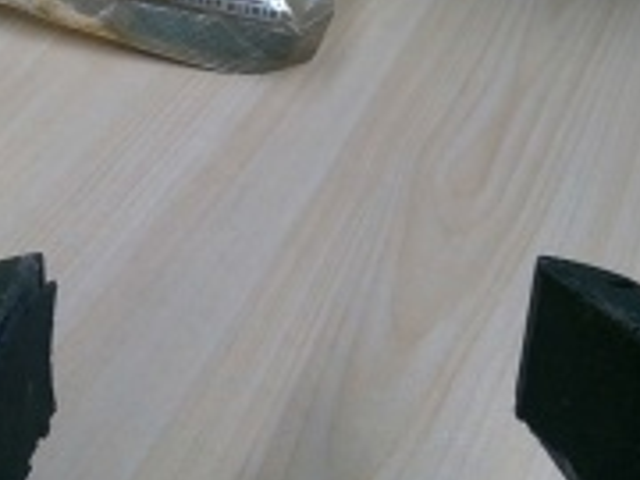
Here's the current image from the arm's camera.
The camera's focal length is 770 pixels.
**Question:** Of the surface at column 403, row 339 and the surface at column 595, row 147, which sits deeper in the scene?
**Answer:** The surface at column 595, row 147.

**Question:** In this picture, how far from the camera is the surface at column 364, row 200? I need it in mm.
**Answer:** Approx. 209mm.

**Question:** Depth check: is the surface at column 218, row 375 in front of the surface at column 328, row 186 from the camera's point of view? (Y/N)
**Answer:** Y.

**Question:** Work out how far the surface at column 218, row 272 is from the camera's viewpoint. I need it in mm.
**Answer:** Approx. 186mm.

